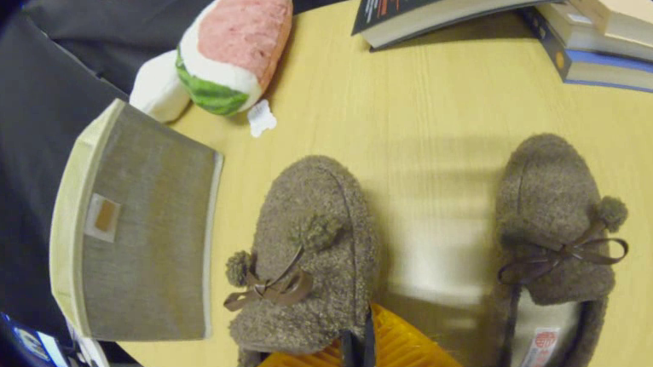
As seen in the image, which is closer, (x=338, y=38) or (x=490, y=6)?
(x=490, y=6)

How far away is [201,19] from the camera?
1.010 ft

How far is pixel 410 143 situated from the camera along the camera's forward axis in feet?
0.794

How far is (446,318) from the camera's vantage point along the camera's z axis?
171mm

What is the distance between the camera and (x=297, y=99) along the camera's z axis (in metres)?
0.337

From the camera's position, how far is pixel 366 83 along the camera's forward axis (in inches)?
11.81

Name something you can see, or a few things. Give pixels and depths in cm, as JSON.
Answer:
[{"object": "closed grey-beige fabric storage box", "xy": [143, 237], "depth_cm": 21.8}]

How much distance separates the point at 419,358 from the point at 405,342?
0.014 meters

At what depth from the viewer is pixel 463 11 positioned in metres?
0.209

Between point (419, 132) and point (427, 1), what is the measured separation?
18.1cm

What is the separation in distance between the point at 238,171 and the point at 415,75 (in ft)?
0.804

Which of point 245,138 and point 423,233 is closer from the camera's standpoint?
point 423,233

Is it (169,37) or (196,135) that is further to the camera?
(169,37)

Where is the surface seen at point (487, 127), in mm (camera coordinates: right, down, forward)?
(142, -60, 212)

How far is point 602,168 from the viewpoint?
0.142 metres

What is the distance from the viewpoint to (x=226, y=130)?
37.5cm

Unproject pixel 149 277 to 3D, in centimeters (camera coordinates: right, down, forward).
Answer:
(-17.8, 10.2, 21.2)

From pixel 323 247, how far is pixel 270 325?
49 mm
